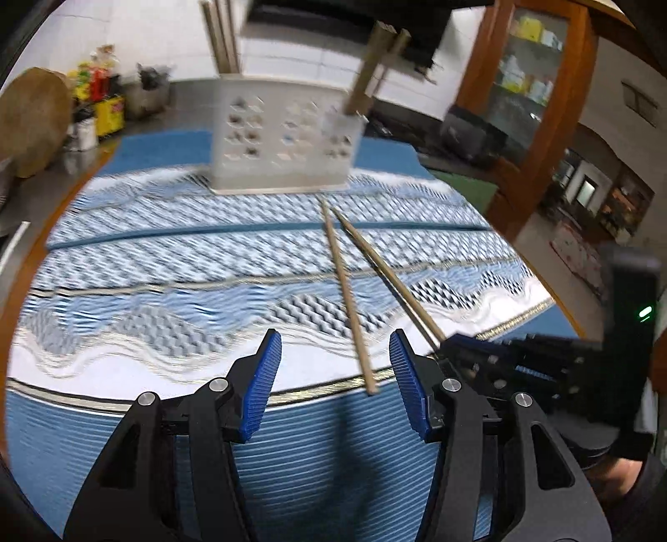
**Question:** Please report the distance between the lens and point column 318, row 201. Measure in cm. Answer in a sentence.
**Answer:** The camera sees point column 318, row 201 at a depth of 31.6 centimetres.

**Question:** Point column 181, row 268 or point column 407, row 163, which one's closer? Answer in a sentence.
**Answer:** Depth-wise, of point column 407, row 163 and point column 181, row 268, the nearer is point column 181, row 268.

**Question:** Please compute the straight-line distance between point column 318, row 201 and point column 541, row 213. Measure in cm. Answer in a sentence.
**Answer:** A straight line from point column 318, row 201 to point column 541, row 213 would be 505.6 centimetres long.

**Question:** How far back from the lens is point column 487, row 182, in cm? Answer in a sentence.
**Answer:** In this image, the depth of point column 487, row 182 is roughly 99.8 centimetres.

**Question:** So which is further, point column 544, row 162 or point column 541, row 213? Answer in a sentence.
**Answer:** Out of point column 544, row 162 and point column 541, row 213, the one further from the camera is point column 541, row 213.

